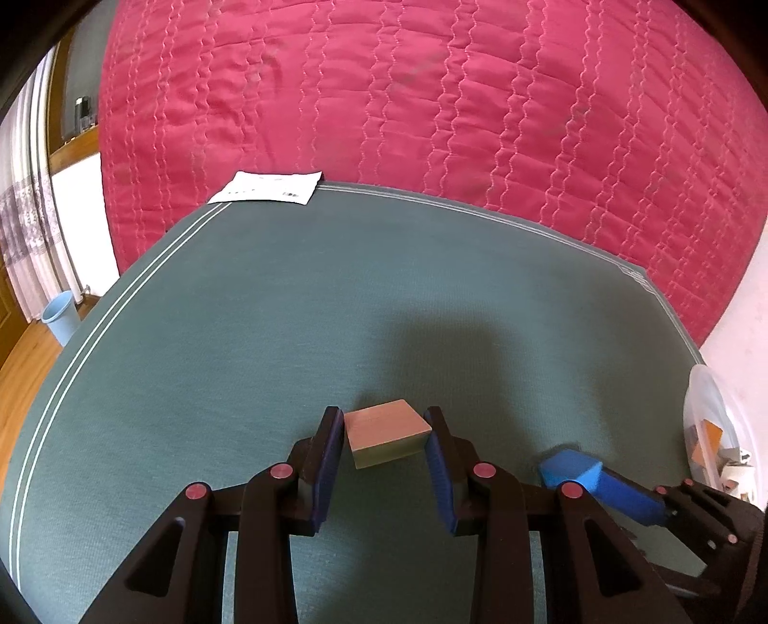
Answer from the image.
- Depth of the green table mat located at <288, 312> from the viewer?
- 20.5cm
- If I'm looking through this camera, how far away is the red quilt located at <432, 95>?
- 30.9cm
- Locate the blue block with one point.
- <570, 470>
